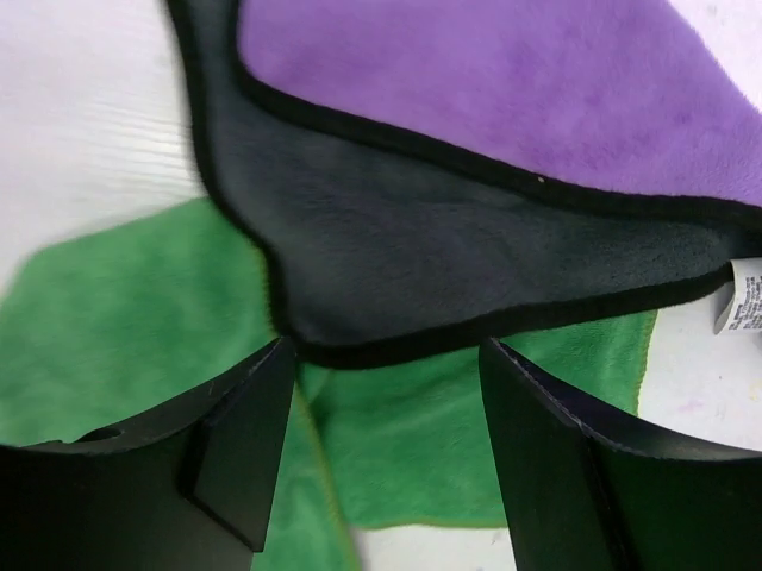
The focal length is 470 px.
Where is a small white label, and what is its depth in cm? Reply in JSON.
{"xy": [742, 315], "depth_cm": 21.9}
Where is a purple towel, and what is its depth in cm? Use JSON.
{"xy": [597, 94], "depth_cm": 18.2}
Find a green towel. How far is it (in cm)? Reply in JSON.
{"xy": [120, 318], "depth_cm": 20.4}
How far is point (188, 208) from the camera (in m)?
0.191
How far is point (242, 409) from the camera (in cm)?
9.7
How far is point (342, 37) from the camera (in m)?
0.181
